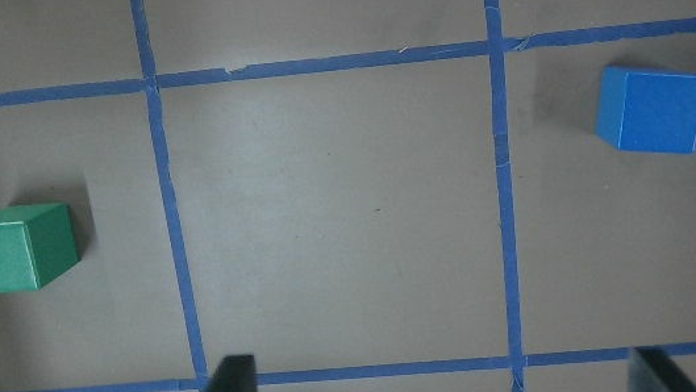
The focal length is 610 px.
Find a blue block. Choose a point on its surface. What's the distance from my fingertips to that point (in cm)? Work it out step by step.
Where the fingertips would meet: at (438, 364), depth ≈ 16.0 cm
Blue block: at (649, 108), depth ≈ 37.4 cm
Ahead = object depth - fingertip depth = 37.4 - 16.0 = 21.4 cm
Right of the fingertips ≈ 14.4 cm
Down from the fingertips ≈ -8.0 cm
Total distance = √(ahead² + right² + down²) = √(21.4² + 14.4² + (-8.0)²) = 27.0 cm
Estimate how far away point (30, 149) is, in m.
0.450
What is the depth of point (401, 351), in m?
0.469
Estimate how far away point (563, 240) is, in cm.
44.5
